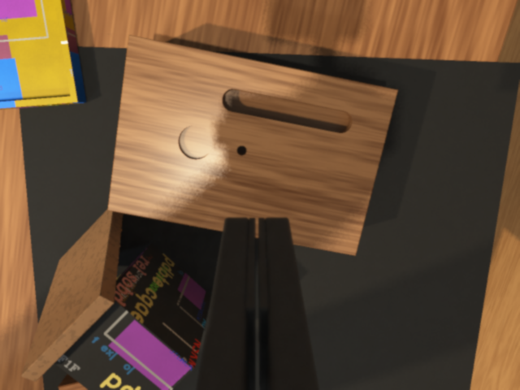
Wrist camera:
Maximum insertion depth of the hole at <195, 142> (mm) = 4
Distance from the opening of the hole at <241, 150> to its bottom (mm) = 12
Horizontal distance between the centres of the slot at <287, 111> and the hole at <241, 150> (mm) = 40
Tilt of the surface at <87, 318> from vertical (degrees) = 70
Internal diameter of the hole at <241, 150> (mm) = 7
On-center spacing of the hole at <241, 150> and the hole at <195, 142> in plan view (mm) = 32
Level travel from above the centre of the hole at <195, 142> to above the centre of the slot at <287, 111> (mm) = 65
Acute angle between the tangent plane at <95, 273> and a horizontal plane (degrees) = 70
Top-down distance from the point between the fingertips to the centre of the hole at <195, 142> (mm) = 45
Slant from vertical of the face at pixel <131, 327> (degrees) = 90
